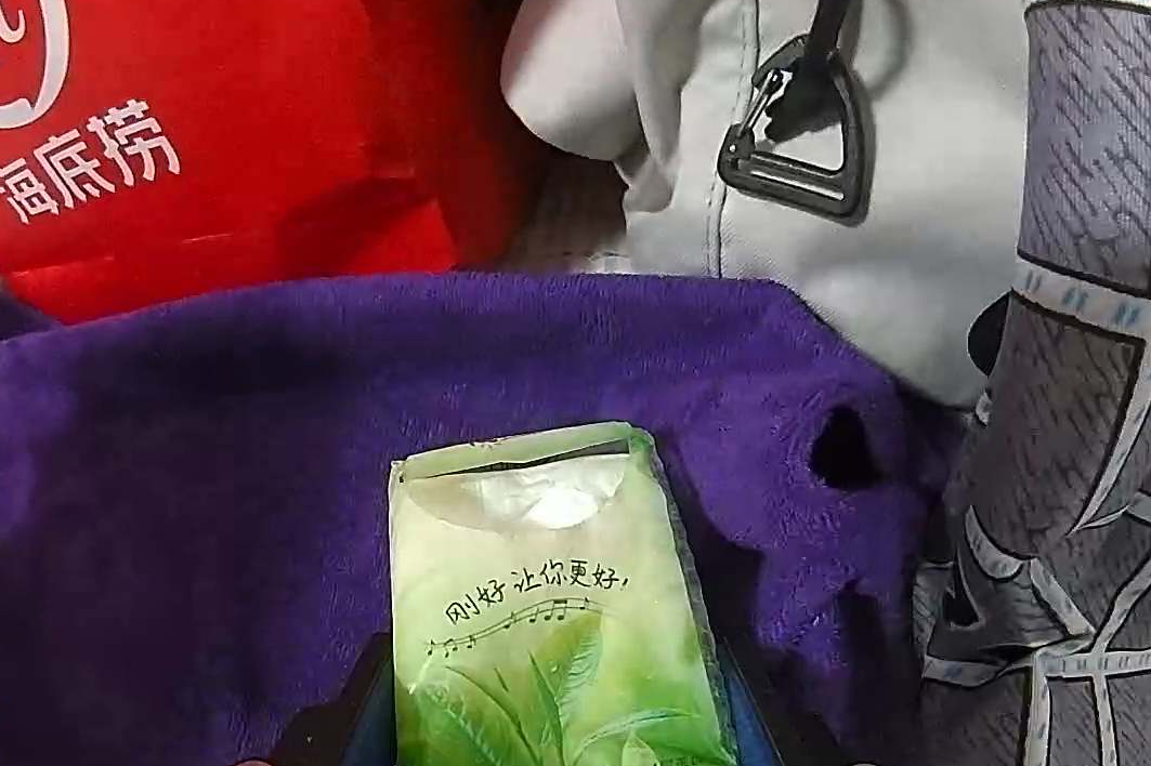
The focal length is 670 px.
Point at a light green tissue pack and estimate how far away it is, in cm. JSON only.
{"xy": [560, 702], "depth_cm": 9.8}
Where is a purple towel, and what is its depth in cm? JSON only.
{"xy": [164, 483], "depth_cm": 18.8}
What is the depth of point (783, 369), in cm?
12.7
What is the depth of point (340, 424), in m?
0.183
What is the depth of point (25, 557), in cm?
18.4
